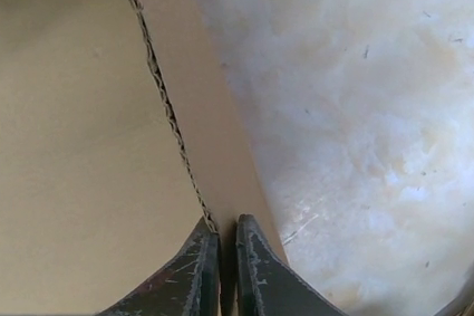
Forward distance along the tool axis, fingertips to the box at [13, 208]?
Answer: Close to 6.2 cm.
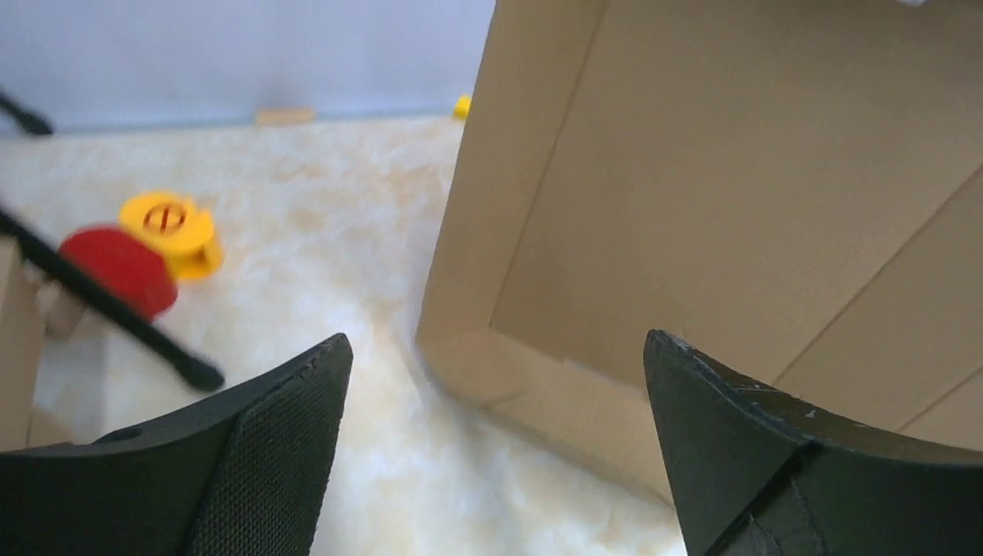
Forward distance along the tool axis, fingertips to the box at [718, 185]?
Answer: Close to 11.9 cm.
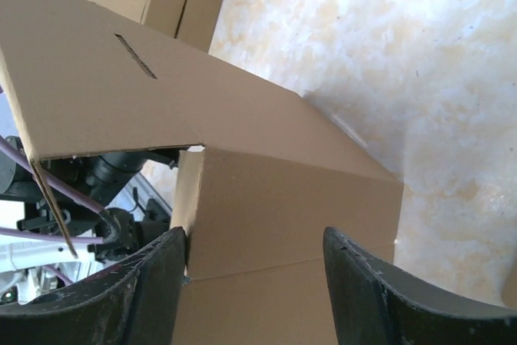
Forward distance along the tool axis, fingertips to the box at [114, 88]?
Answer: Close to 4.3 cm.
